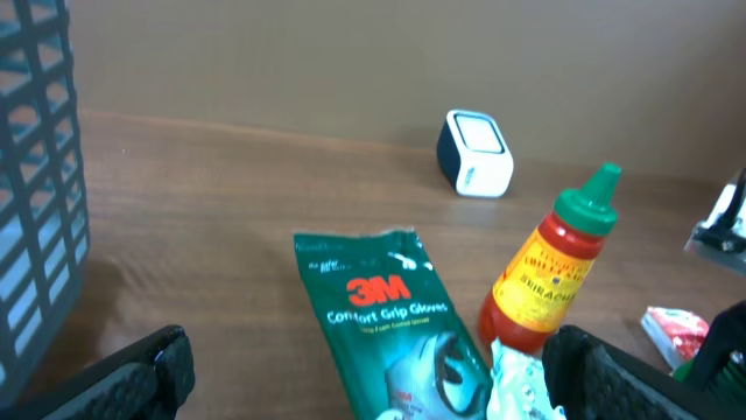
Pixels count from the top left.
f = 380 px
Is the sriracha bottle at (554,274) beyond where the jaws end up after a 0.1 m advance along their pointing direction? Return JSON. Answer: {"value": true}
Lateral offset, tool tip to the sriracha bottle at (554,274)? I need it in m. Return JSON. Count right as positive. Answer: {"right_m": 0.136}
